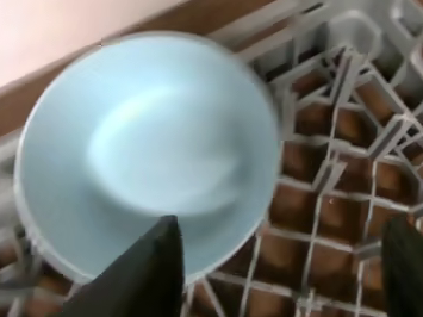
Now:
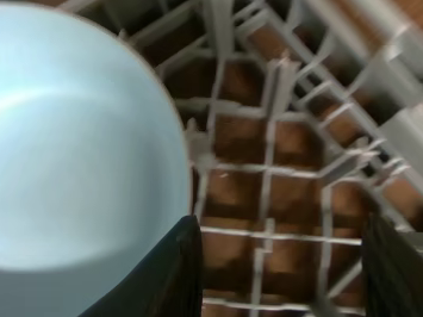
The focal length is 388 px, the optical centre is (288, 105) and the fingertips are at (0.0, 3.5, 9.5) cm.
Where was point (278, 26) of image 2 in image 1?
[383, 85]
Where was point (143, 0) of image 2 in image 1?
[285, 55]
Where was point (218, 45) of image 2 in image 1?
[337, 96]
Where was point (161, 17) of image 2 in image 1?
[291, 68]
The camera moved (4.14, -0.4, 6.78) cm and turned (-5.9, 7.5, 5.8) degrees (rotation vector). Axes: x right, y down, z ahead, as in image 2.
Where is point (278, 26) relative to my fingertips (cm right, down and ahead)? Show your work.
Match in image 1: (383, 85)
Lens distortion: small
Corrected for the turn = (383, 85) rotated by (5.9, -7.5, -5.8) degrees = (327, 39)
Shift in x = 327 − 278 = 49 px
Pixels from centre = 327 − 288 = 39 px
Depth = (focal length × move right − pixels from centre × move ahead) ÷ shift = (388 × 4.14 − 39 × 6.78) ÷ 49 = (1606.32 − 264.42) ÷ 49 = 1341.9 ÷ 49 = 27.4 cm
Right of the camera = (x − centre x) × depth ÷ focal length = (278 − 288) × 27.4 ÷ 388 = -0.7 cm
Down from the camera = (y − centre y) × depth ÷ focal length = (26 − 105) × 27.4 ÷ 388 = -5.6 cm
From the fingertips = (right, down, depth) − fingertips = (-0.7, -5.6, 27.4) − (0.0, 3.5, 9.5) = (-0.7, -9.1, 17.9) cm
If I closed now, would that point be between the fingertips? no
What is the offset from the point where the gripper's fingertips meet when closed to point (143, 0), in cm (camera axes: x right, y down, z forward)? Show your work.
Match in image 1: (285, 55)
Lens distortion: small
Corrected for the turn = (285, 55) rotated by (5.9, -7.5, -5.8) degrees = (226, 16)
Shift in x = 226 − 143 = 83 px
Pixels from centre = 226 − 288 = -62 px
Depth = (focal length × move right − pixels from centre × move ahead) ÷ shift = (388 × 4.14 − (-62) × 6.78) ÷ 83 = (1606.32 − (-420.36)) ÷ 83 = 2026.68 ÷ 83 = 24.4 cm
Right of the camera = (x − centre x) × depth ÷ focal length = (143 − 288) × 24.4 ÷ 388 = -9.1 cm
Down from the camera = (y − centre y) × depth ÷ focal length = (0 − 105) × 24.4 ÷ 388 = -6.6 cm
From the fingertips = (right, down, depth) − fingertips = (-9.1, -6.6, 24.4) − (0.0, 3.5, 9.5) = (-9.1, -10.1, 14.9) cm
If I closed now, would that point be between the fingertips? no
